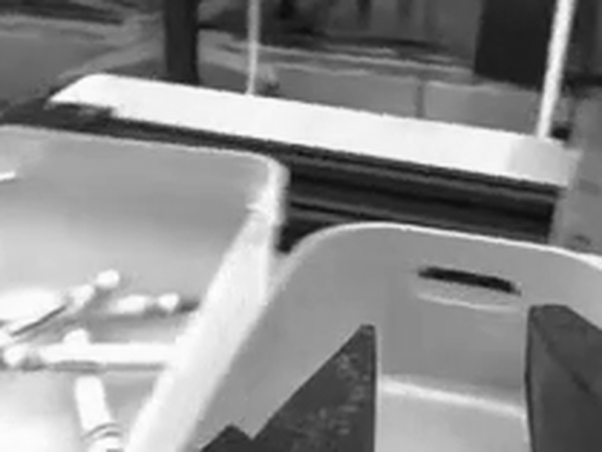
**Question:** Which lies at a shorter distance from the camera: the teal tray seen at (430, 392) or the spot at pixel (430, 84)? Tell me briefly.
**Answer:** That's the teal tray seen at (430, 392).

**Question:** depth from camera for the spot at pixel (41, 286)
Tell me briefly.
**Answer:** Depth: 37.0 centimeters.

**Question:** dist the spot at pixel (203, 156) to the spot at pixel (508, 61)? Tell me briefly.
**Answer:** They're about 271.3 centimeters apart.

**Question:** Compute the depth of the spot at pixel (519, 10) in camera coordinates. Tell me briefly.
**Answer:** 283.2 centimeters from the camera.

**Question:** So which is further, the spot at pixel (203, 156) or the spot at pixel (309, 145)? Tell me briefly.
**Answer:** The spot at pixel (309, 145) is more distant.

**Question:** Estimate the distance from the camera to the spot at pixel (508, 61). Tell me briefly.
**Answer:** 291.8 centimeters, roughly.

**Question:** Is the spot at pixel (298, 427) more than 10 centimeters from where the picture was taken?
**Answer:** no

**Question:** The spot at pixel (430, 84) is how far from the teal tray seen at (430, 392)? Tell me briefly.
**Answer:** It's about 265.3 centimeters.

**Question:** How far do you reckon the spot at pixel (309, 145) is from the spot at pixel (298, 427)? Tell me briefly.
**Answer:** Around 44.7 centimeters.

